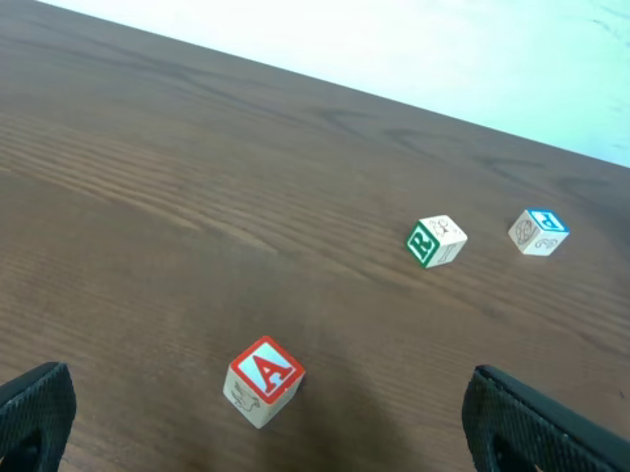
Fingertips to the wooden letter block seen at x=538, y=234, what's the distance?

14.2 inches

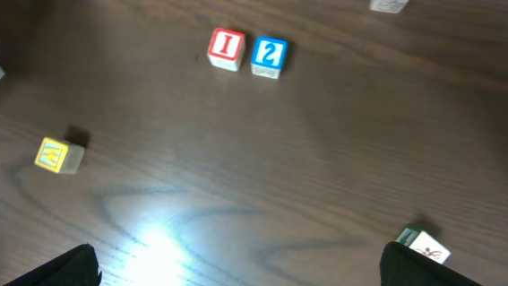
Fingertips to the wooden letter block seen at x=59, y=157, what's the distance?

10.9 inches

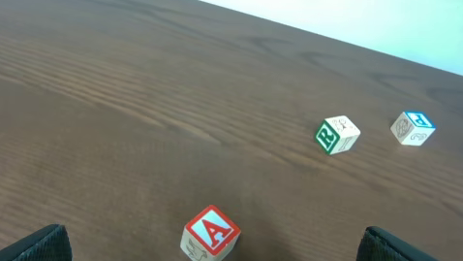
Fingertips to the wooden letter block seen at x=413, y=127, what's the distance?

14.2 inches

